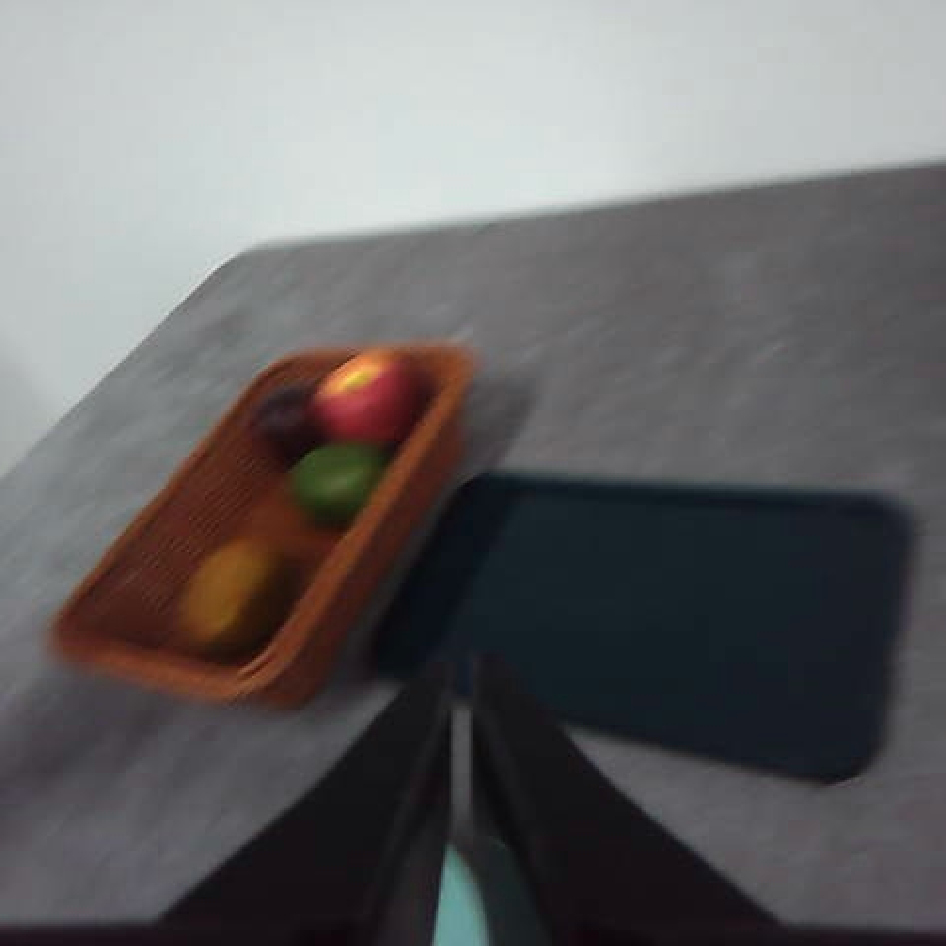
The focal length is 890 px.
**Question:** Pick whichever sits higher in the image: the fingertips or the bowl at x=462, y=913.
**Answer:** The fingertips are higher in the image.

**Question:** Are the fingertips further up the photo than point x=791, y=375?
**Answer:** No.

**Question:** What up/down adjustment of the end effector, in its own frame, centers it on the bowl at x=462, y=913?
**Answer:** Shift 21.3 cm down.

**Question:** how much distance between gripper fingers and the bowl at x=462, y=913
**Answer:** Estimated at 26.4 cm.

